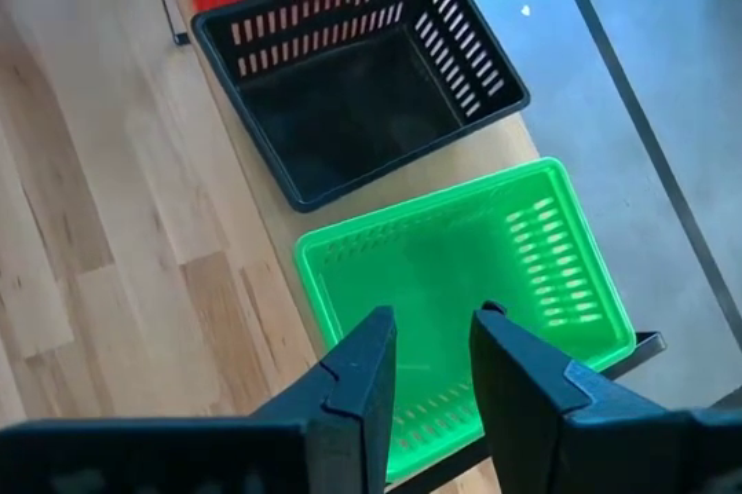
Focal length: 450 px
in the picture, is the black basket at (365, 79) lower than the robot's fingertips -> No.
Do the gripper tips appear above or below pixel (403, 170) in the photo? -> Below.
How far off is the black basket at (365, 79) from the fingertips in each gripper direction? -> 2.9 centimetres to the left, then 5.7 centimetres up, then 22.0 centimetres forward.
